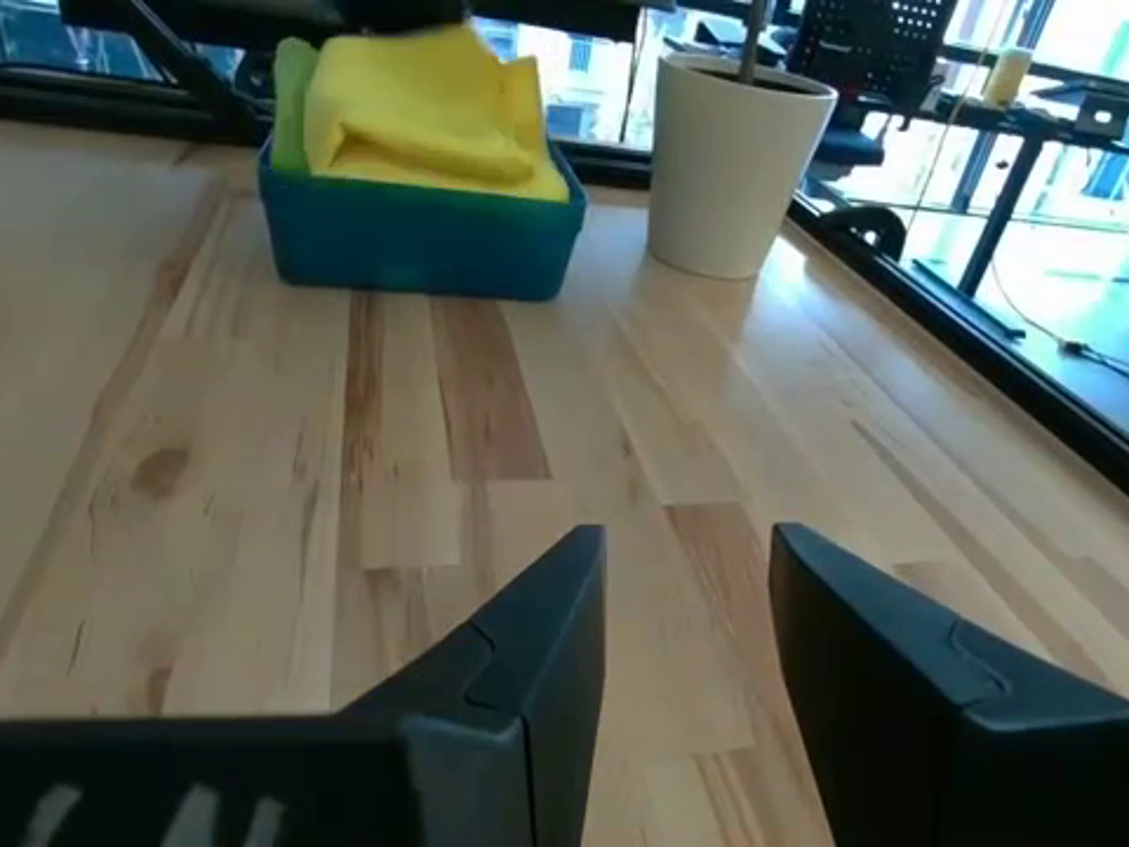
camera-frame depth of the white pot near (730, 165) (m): 0.522
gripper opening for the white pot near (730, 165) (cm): 10.4
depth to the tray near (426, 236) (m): 0.432
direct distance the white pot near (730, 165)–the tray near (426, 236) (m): 0.217
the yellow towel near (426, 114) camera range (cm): 42.8
